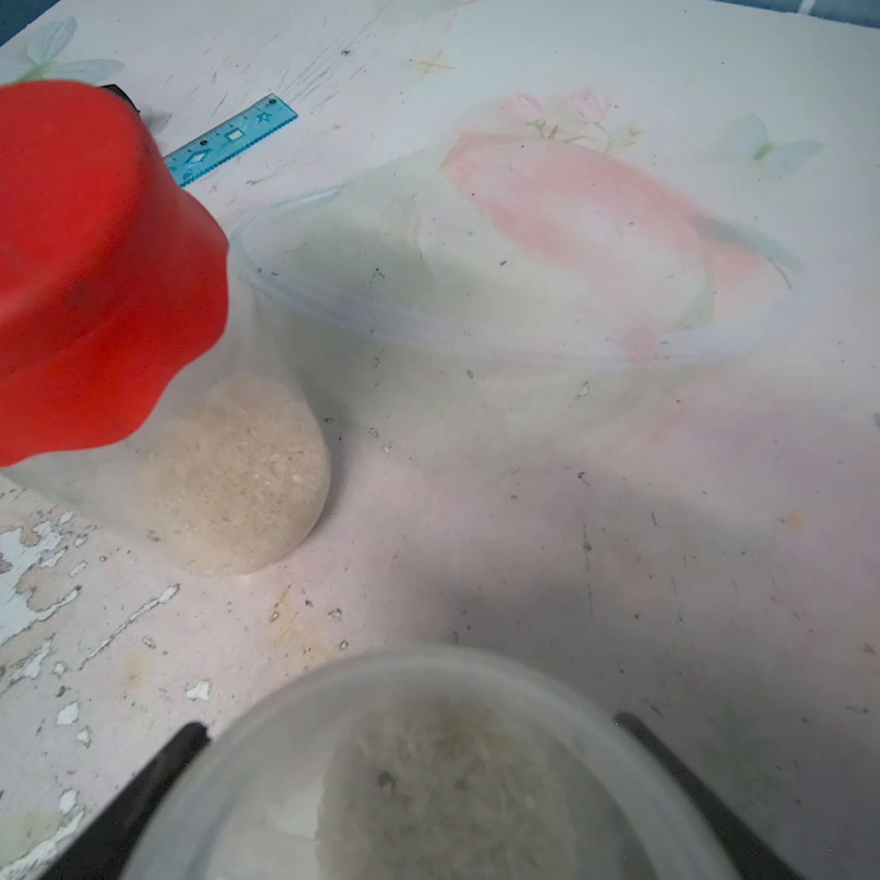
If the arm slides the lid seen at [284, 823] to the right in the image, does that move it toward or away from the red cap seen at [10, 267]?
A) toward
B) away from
B) away from
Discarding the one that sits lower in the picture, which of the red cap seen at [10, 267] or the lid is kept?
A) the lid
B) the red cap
B) the red cap
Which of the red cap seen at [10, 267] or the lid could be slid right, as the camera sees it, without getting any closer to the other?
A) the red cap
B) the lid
B) the lid
